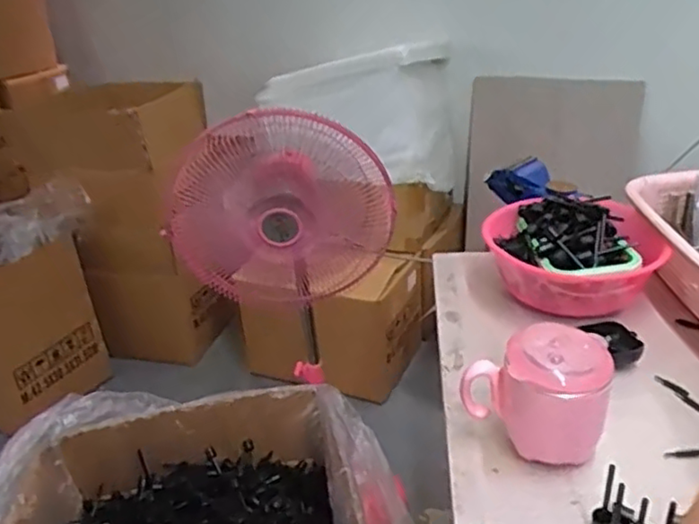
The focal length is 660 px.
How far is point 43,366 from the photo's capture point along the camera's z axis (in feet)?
5.552

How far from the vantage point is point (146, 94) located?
1.595 metres

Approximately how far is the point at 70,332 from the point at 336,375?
713 millimetres

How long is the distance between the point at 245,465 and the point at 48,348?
85.8 cm

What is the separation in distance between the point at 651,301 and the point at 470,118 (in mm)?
1164

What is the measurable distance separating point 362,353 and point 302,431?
1.710ft

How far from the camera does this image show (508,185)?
0.898 meters

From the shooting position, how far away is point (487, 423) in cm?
56.1

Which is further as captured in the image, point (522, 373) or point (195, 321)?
point (195, 321)

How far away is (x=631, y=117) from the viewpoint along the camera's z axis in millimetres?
1664

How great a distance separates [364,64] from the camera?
169.2 cm

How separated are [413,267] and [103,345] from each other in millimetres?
830

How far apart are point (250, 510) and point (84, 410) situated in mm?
302

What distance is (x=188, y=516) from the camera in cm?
98.7

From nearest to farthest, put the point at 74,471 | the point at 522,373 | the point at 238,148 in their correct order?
the point at 522,373
the point at 238,148
the point at 74,471

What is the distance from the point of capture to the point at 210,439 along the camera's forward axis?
41.60 inches

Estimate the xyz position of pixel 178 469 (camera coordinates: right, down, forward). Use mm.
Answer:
(-276, 334, 1064)

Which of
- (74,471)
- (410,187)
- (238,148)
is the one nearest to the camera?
(238,148)

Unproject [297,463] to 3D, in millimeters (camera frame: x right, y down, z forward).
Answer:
(-88, 341, 1119)

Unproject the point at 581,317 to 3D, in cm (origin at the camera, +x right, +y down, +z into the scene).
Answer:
(23.9, 5.7, 68.3)

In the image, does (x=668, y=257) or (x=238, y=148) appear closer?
(x=668, y=257)

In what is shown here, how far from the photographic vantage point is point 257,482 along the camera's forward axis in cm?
99.8

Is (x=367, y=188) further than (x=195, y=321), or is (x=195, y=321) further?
(x=195, y=321)
